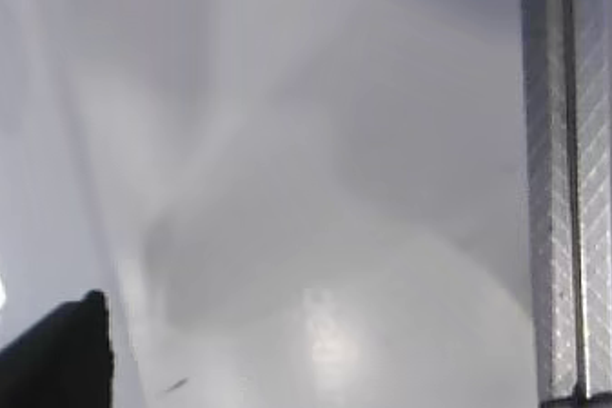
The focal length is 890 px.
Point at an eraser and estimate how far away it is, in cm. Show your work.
Position in the image: (318, 238)
Opposite edges: (114, 249), (526, 229)
Apparent size = sqrt((526 - 114)^2 + (249 - 229)^2) = 412 px
Real size: about 6.1 cm
Distance from the camera = focal length * real size / apparent size = 890 * 6.1 / 412 = 13.2 cm
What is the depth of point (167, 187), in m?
0.130
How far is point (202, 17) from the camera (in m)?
0.123
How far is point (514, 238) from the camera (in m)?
0.127
